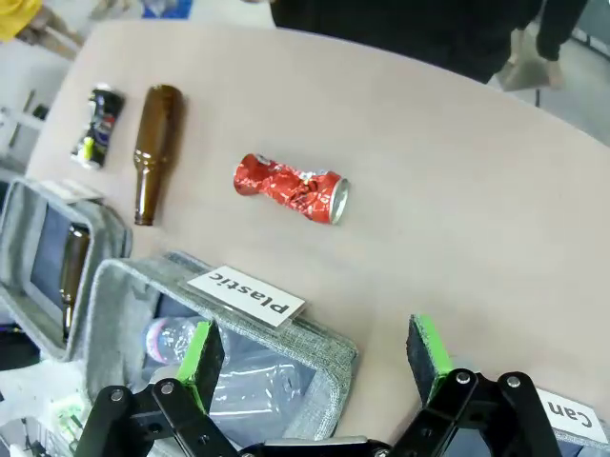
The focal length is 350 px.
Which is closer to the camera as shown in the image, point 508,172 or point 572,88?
point 508,172

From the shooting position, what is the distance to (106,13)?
4.024 feet

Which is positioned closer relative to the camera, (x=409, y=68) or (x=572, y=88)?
(x=409, y=68)

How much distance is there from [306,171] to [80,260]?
1.317ft

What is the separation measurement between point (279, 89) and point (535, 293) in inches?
16.69

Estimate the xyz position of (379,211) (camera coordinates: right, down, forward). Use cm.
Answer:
(8.5, -2.7, 39.1)

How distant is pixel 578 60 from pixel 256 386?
1565 mm

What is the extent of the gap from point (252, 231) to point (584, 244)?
1.341 feet

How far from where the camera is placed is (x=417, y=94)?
390 millimetres

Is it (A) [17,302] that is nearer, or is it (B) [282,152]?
(B) [282,152]

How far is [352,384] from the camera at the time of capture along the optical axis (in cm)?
37.1

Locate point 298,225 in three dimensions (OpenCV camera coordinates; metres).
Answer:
(-0.009, -0.012, 0.428)

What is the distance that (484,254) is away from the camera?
337 mm

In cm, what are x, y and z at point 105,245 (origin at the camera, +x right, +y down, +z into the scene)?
(-31.6, 1.6, 48.3)

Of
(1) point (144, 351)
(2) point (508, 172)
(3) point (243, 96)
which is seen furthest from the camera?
(3) point (243, 96)

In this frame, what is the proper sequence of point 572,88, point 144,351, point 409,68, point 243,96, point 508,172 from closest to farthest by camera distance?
point 508,172
point 409,68
point 144,351
point 243,96
point 572,88

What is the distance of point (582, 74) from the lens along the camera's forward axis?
94.4 cm

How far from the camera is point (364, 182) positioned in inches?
15.86

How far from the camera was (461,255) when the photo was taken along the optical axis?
0.35m

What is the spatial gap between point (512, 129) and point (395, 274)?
22.1 centimetres

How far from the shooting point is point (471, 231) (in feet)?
1.14

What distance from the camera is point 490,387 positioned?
9.5 centimetres

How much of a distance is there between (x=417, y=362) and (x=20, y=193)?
0.79 meters
